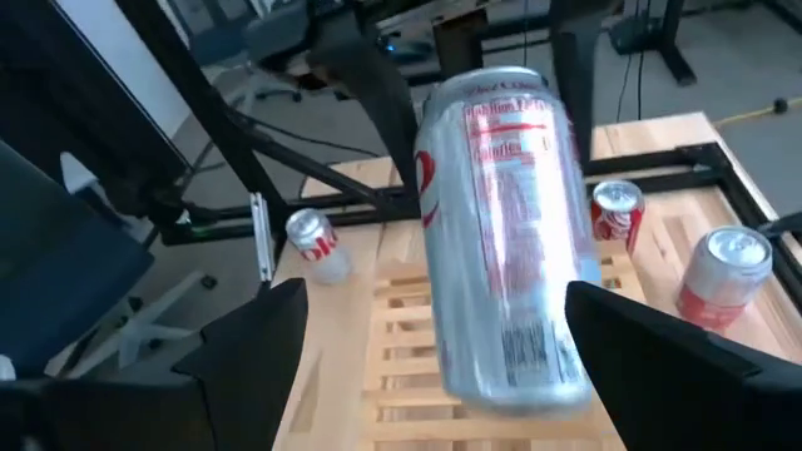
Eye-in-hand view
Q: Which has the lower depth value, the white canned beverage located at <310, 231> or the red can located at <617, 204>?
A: the red can
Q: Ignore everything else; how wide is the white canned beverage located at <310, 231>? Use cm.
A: 5.5 cm
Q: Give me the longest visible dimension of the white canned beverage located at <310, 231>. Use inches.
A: 5.1 in
